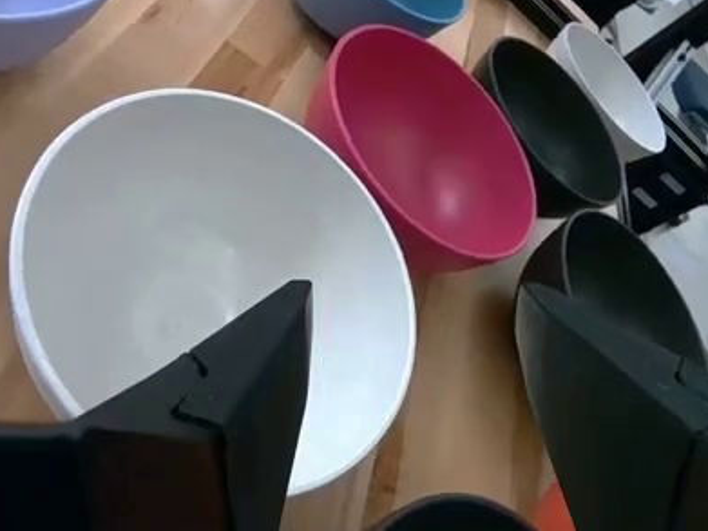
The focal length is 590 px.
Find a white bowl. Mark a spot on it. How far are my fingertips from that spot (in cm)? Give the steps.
Where the fingertips would meet: at (426, 312), depth ≈ 11.0 cm
White bowl: at (192, 205), depth ≈ 26.0 cm
Forward = object depth - fingertip depth = 26.0 - 11.0 = 15.0 cm
Right of the fingertips ≈ -8.9 cm
Down from the fingertips ≈ -2.1 cm
Straight-line distance = sqrt(forward^2 + right^2 + down^2) = sqrt(15.0^2 + (-8.9)^2 + (-2.1)^2) = 17.6 cm
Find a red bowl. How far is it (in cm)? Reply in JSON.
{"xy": [406, 116], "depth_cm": 39.9}
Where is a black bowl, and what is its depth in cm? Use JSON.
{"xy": [574, 162], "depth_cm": 50.3}
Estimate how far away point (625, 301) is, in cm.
42.7
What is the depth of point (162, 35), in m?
0.336
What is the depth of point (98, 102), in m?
0.288
